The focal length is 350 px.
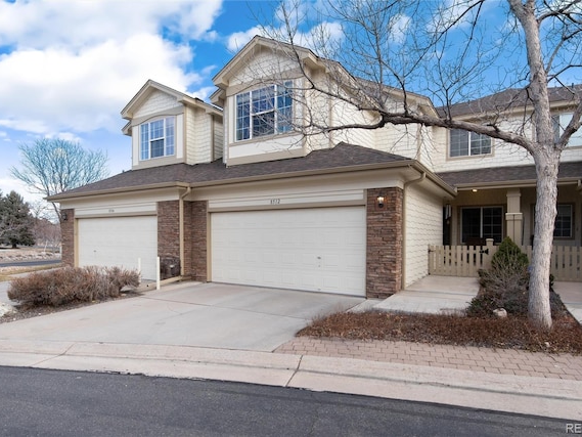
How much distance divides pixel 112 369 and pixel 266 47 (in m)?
10.1

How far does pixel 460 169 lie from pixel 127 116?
45.9 feet

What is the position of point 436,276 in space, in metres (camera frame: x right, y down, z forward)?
(4.59, 1.83, 10.97)

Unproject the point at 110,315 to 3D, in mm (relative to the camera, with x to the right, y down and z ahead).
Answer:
(-3620, 1959, 7288)

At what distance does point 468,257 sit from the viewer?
11.0 m

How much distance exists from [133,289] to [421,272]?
27.4 ft

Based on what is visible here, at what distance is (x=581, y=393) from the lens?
3.52 m

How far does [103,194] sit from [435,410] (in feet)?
43.2

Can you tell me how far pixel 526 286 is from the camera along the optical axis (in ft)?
23.3

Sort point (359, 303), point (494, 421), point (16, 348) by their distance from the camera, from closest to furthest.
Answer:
1. point (494, 421)
2. point (16, 348)
3. point (359, 303)

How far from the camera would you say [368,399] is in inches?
142

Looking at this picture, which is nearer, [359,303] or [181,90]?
[359,303]

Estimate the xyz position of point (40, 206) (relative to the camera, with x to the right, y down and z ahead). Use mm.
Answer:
(-22413, -1107, 32644)

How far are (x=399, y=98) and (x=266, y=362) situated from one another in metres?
8.15

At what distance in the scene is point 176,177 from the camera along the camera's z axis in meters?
11.9

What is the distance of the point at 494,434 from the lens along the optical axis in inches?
116

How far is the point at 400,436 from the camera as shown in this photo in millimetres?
2971

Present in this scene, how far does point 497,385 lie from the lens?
3759 millimetres

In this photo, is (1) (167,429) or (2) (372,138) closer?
(1) (167,429)

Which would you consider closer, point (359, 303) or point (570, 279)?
point (359, 303)

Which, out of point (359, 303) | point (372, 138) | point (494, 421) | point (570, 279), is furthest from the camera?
point (372, 138)

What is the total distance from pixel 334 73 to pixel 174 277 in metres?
7.51

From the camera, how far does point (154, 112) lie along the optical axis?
14543 mm
